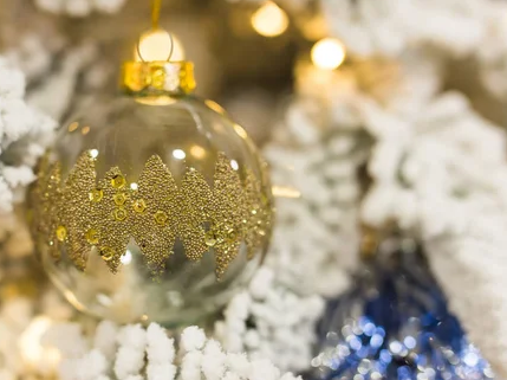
Do you know how wide the gold christmas ball ornament at column 150, row 200 is? I need it in cm. Just the number.
7.9

The ornament gold cap at column 157, row 78 length? I need it in cm. Just the number.
2.6

